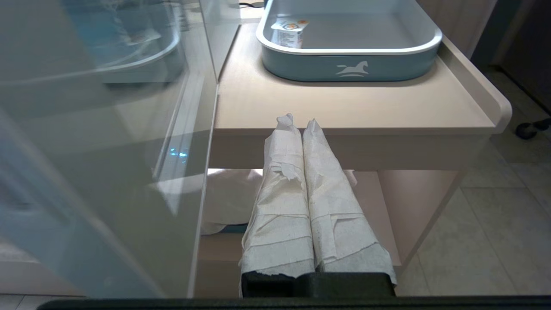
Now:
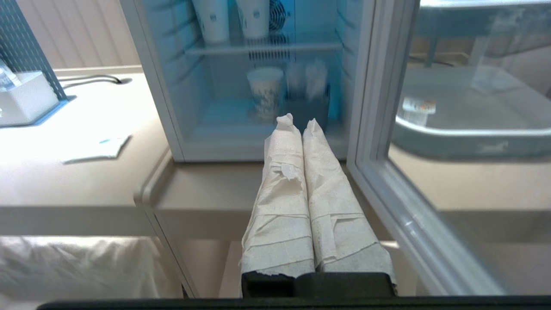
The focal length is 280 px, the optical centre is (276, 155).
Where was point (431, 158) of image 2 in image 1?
[293, 82]
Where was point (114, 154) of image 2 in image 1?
out of view
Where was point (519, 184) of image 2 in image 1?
[366, 106]
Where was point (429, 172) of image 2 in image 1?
[281, 94]
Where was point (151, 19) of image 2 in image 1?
out of view
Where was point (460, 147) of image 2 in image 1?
[318, 69]
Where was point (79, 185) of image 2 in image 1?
out of view
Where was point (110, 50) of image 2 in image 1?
out of view
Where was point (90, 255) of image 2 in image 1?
out of view
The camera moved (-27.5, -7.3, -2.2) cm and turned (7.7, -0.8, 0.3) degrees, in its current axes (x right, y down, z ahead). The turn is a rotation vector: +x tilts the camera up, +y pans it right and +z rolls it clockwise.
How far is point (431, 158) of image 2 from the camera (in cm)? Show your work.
Match in image 1: (293, 82)
Lens distortion: small
With the camera's turn undone = (293, 82) rotated by (-7.7, 0.8, -0.3) degrees = (296, 121)
Parallax in x = 296 - 431 = -135 px
Pixels from centre = 296 - 276 = 20 px
Depth = (focal length * move right - pixels from centre * move ahead) / parallax = (280 * (-27.5) - 20 * (-2.2)) / (-135) = (-7700 - (-44)) / (-135) = -7656 / (-135) = 56.7 cm
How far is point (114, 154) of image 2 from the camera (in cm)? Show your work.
Match in image 1: out of view, so can't triangulate
Depth by eye ~ 62.2 cm
